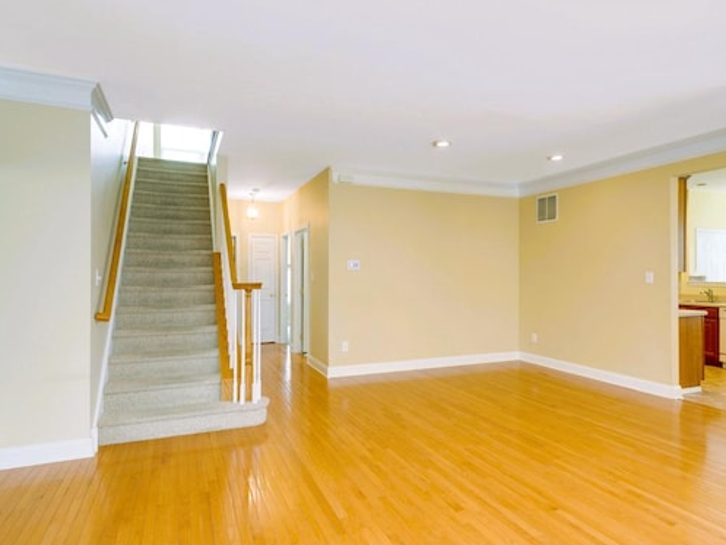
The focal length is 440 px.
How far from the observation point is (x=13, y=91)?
297 cm

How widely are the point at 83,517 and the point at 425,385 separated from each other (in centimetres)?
351

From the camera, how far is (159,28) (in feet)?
7.90

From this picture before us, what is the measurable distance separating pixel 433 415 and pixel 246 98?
10.3 ft

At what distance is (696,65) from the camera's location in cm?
275

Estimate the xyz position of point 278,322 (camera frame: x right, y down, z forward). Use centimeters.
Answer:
(-156, 92, 815)

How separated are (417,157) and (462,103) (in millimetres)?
1613

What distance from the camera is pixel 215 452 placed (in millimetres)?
3235

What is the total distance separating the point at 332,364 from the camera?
17.9 feet

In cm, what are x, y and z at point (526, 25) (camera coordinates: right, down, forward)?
(88, -133, 234)

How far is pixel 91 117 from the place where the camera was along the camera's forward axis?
317cm

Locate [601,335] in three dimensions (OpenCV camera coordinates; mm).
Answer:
(2940, 773, 5346)

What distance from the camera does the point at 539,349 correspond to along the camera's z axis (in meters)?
6.23

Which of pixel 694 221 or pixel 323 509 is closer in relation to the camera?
pixel 323 509

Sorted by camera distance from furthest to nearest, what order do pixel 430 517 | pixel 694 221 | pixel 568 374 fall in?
pixel 694 221 → pixel 568 374 → pixel 430 517

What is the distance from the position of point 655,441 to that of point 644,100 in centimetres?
265

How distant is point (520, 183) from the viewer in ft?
21.1

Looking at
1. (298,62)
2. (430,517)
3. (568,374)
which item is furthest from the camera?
(568,374)

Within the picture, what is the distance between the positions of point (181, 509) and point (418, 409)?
2.32 metres

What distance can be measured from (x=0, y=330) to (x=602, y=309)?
586cm

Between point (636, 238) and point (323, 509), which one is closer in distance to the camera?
point (323, 509)

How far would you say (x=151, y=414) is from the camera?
3547mm

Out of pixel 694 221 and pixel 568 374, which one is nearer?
pixel 568 374
